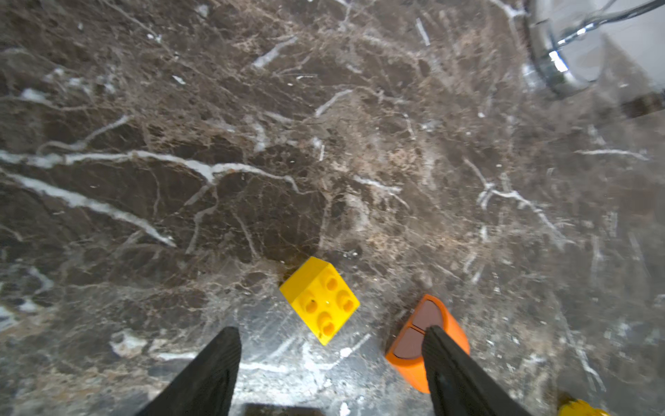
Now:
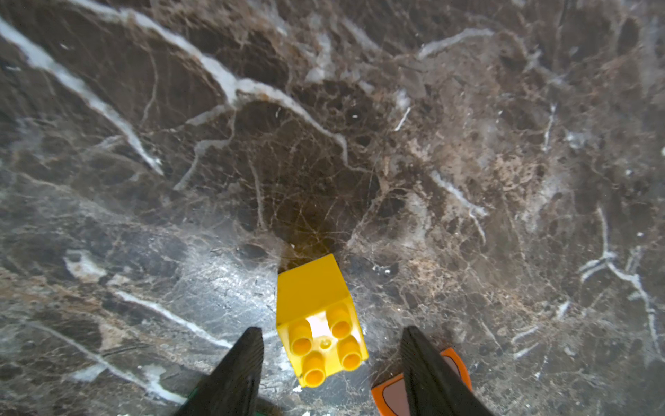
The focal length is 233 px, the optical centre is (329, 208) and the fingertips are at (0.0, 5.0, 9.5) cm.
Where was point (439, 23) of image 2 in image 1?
[320, 95]
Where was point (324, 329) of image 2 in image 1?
[322, 291]
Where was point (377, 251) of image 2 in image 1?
[342, 242]
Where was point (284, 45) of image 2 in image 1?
[234, 137]
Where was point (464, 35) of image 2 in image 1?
[336, 97]
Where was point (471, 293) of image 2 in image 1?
[418, 246]
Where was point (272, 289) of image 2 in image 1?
[278, 301]
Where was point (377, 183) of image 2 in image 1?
[322, 196]
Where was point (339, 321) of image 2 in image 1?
[329, 279]
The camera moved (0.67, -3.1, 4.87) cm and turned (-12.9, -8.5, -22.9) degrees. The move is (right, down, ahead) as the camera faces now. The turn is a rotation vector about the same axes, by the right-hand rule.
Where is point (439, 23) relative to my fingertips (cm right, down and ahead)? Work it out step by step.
Match in image 1: (320, 95)
Lens distortion: small, but non-square pixels can throw off triangulation
Depth: about 10.9 cm
Right of the camera: about 5.2 cm
Down from the camera: about -8.1 cm
Offset = (right, down, depth) - fingertips = (5.2, -8.1, 10.9) - (0.0, 5.0, 9.5) = (5.2, -13.1, 1.4) cm
If I closed now, would that point be between the fingertips? no
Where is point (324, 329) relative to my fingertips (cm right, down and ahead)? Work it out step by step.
Match in image 1: (322, 291)
Lens distortion: small
Without the rotation = (322, 291) rotated by (12.9, 8.5, 22.9) degrees = (335, 235)
Disparity in y = 235 - 329 = -94 px
Pixels from centre = 235 - 208 = 27 px
Depth = (focal length * move down - pixels from centre * move ahead) / disparity = (233 * (-3.1) - 27 * 4.87) / (-94) = (-722.3 - 131.49) / (-94) = -853.79 / (-94) = 9.1 cm
Right of the camera: about -0.2 cm
Down from the camera: about 4.4 cm
Offset = (right, down, depth) - fingertips = (-0.2, 4.4, 9.1) - (0.0, 5.0, 9.5) = (-0.2, -0.6, -0.4) cm
If I closed now, would that point be between the fingertips? yes
